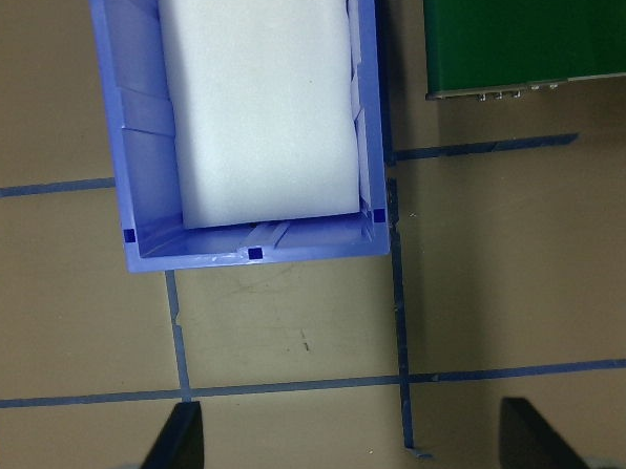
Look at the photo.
what depth is the spot at (x=473, y=416) at
Use a full sentence.
From where the picture was taken, the spot at (x=473, y=416) is about 51.5 cm away.
what depth is the spot at (x=67, y=229) at
Use a full sentence.
From where the picture was taken, the spot at (x=67, y=229) is about 50.6 cm away.
what depth is the spot at (x=269, y=132) at
Use a full sentence.
From where the picture was taken, the spot at (x=269, y=132) is about 44.5 cm away.
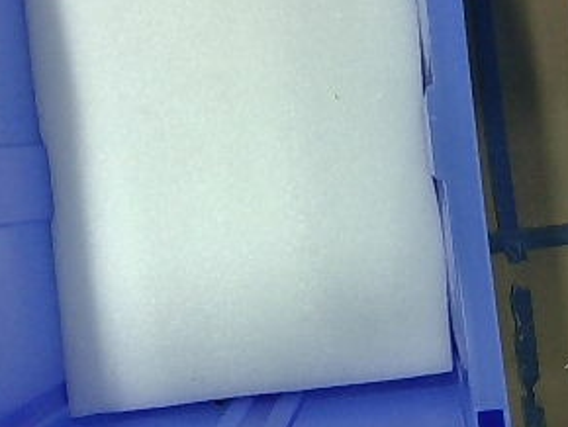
what depth is the spot at (x=459, y=79) at
Use a full sentence.
From where the picture was taken, the spot at (x=459, y=79) is about 27.5 cm away.
what depth is the spot at (x=429, y=32) at
Use a full sentence.
From where the picture was taken, the spot at (x=429, y=32) is about 27.6 cm away.
what depth is the spot at (x=453, y=263) at
Use a full sentence.
From where the picture was taken, the spot at (x=453, y=263) is about 29.2 cm away.
